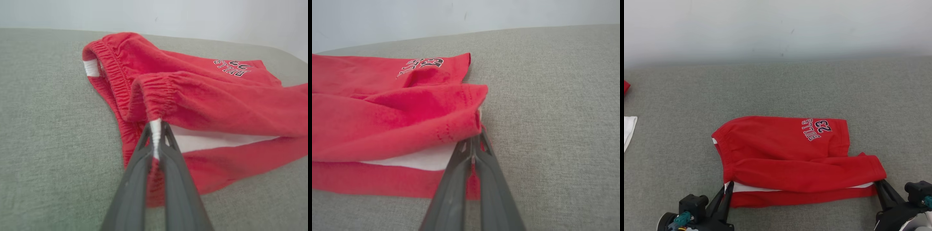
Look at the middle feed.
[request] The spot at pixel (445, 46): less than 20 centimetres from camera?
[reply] no
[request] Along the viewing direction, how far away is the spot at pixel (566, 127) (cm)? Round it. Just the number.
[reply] 13
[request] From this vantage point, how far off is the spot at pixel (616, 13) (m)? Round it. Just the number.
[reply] 0.39
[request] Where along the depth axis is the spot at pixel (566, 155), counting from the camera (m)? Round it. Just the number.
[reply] 0.11
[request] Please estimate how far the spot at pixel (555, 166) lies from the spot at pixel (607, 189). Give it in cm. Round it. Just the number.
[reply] 3
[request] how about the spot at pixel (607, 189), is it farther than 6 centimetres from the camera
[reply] yes
